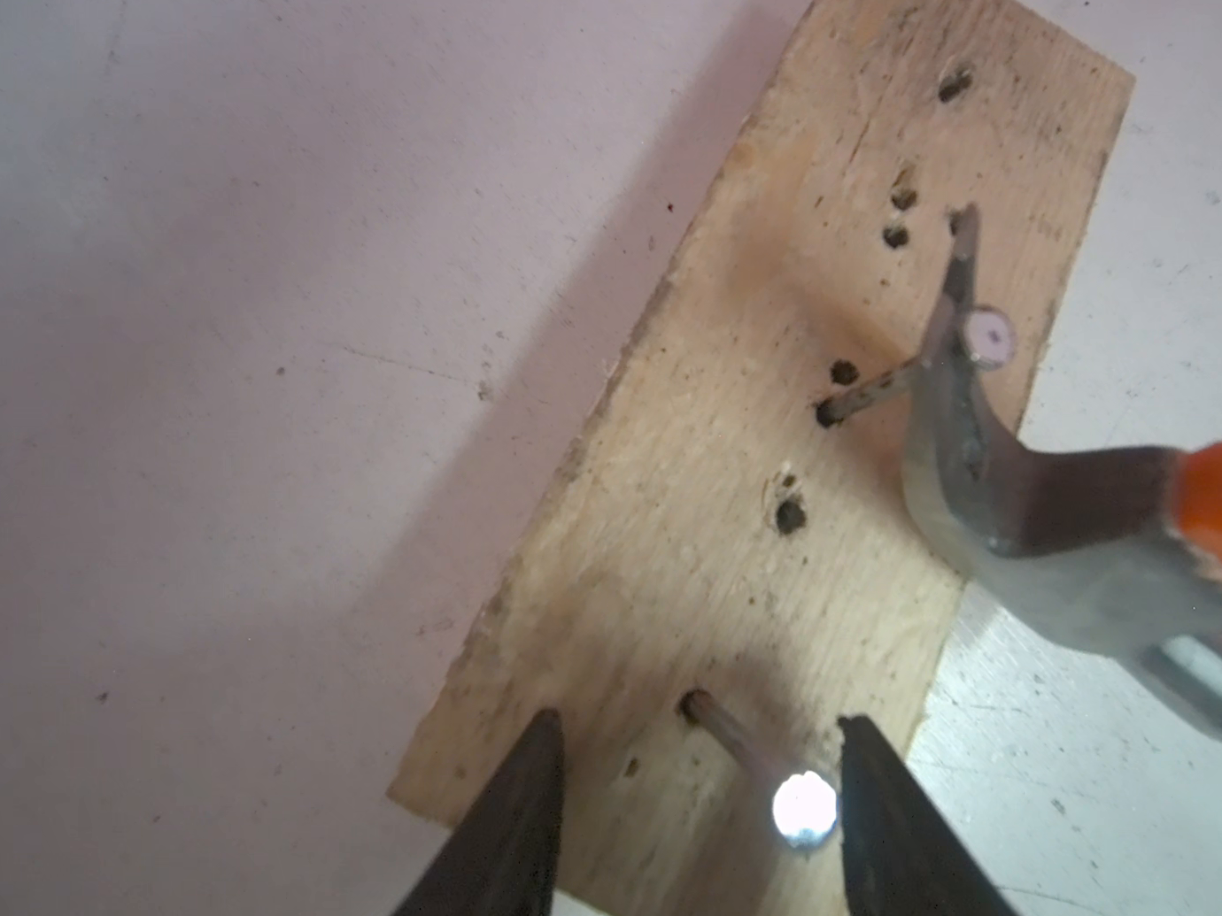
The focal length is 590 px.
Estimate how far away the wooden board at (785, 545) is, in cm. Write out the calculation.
True size ≈ 19.8 cm
Opposite edges: (591, 905), (1063, 30)
Size in the image = √((1063 − 591)² + (905 − 30)²) = 994 px
Distance from the camera = focal length × true size ÷ size in the image = 590 × 19.8 ÷ 994 = 11.8 cm
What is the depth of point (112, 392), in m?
0.133
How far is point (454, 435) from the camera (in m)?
0.142
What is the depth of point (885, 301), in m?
0.122
